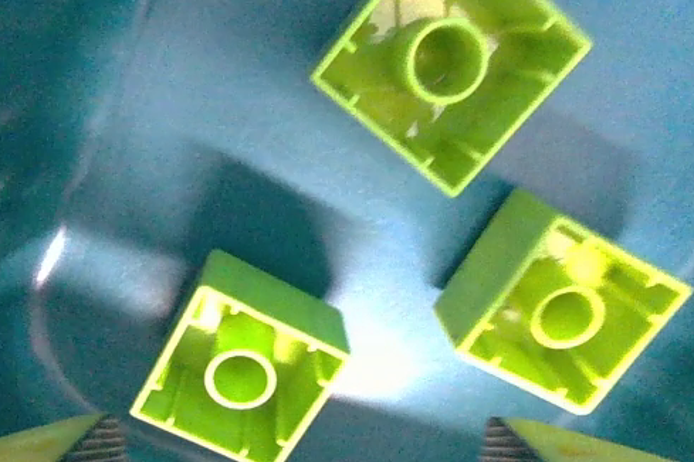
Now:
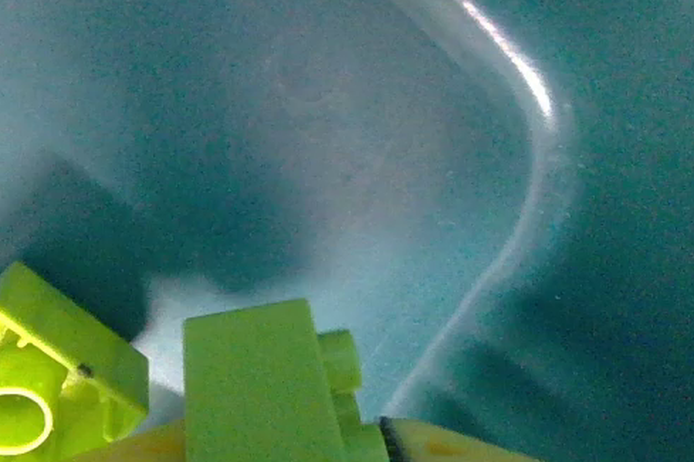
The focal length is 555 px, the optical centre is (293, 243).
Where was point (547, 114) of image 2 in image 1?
out of view
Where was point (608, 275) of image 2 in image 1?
out of view
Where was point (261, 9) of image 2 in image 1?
out of view
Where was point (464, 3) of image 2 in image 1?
out of view
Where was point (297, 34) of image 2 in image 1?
out of view
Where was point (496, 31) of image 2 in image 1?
out of view
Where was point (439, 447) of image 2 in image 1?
on the gripper
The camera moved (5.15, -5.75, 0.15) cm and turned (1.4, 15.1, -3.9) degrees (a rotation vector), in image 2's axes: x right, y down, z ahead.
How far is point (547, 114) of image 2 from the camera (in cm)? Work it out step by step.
Match in image 1: out of view, so can't triangulate
Depth ≈ 12.0 cm
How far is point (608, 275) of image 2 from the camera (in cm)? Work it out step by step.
Match in image 1: out of view, so can't triangulate
Depth ≈ 11.4 cm
